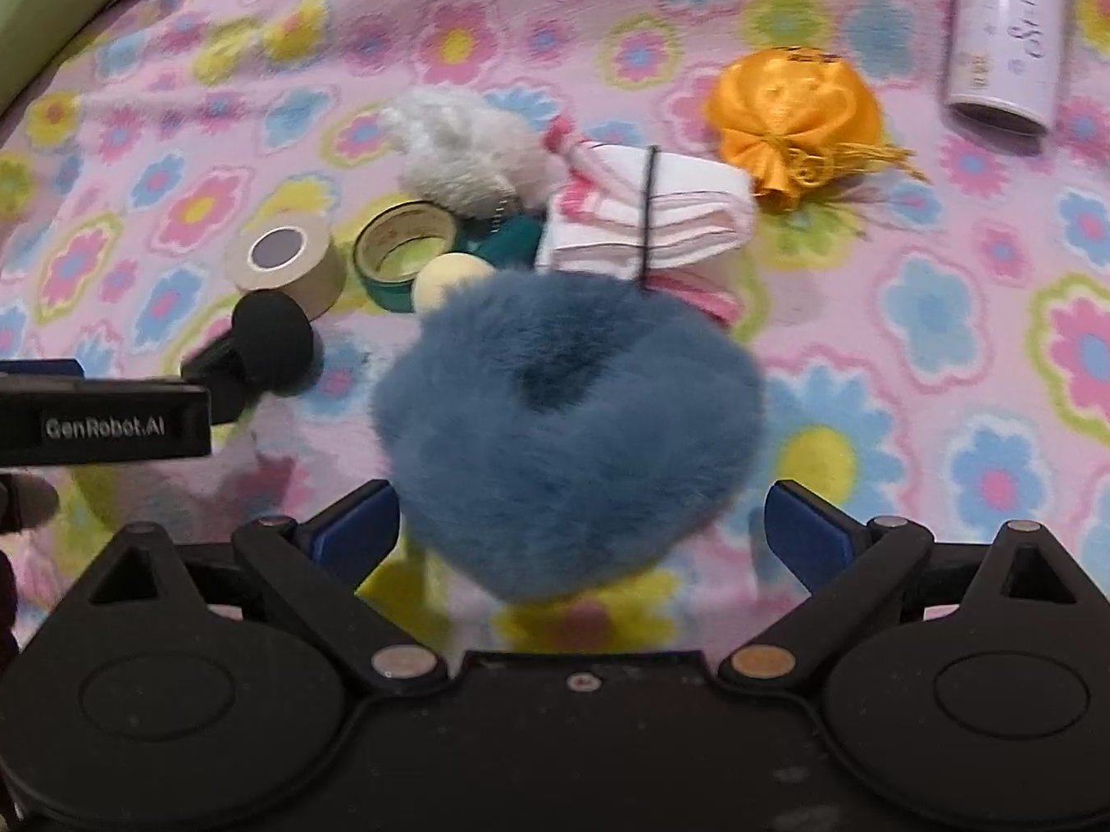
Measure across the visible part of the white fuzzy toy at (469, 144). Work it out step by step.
True size ≈ 4.6 cm
Opposite edges: (439, 205), (490, 105)
Size in pixels = √((490 − 439)² + (205 − 105)²) = 112 px
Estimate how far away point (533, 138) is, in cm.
24.3
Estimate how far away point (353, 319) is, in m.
0.240
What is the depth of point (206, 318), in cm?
24.6
